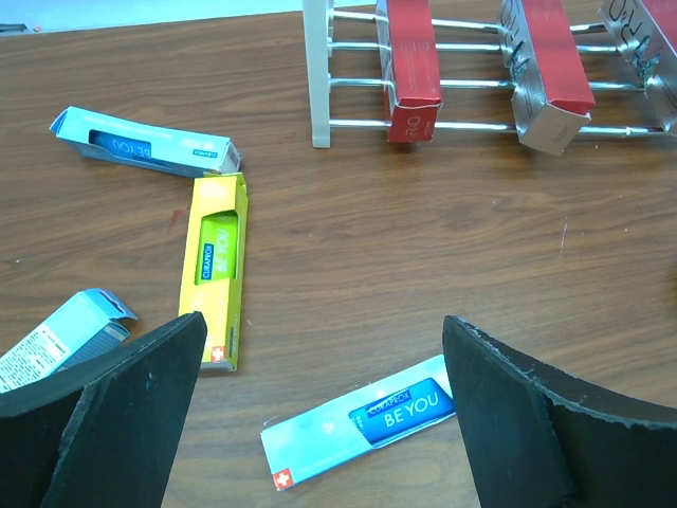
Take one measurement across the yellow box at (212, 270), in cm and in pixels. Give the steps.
Real size ≈ 4.6 cm
Edge pixels: (183, 269), (242, 273)
Apparent size = √((242 - 183)² + (273 - 269)²) = 59 px
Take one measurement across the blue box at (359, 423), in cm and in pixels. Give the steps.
Real size ≈ 3.8 cm
Edge pixels: (347, 393), (371, 451)
Apparent size = √((371 - 347)² + (451 - 393)²) = 63 px
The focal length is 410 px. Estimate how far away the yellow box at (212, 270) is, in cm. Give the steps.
Depth = focal length × real size / apparent size = 410 × 4.6 / 59 = 32.0 cm
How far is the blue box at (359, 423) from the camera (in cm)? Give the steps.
Depth = focal length × real size / apparent size = 410 × 3.8 / 63 = 24.7 cm
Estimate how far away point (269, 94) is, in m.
0.45
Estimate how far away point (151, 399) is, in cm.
10.7
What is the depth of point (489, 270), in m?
0.35
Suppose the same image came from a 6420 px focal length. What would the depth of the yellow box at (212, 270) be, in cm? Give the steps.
Depth = focal length × real size / apparent size = 6420 × 4.6 / 59 = 500.5 cm
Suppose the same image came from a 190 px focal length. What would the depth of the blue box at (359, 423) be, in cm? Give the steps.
Depth = focal length × real size / apparent size = 190 × 3.8 / 63 = 11.5 cm
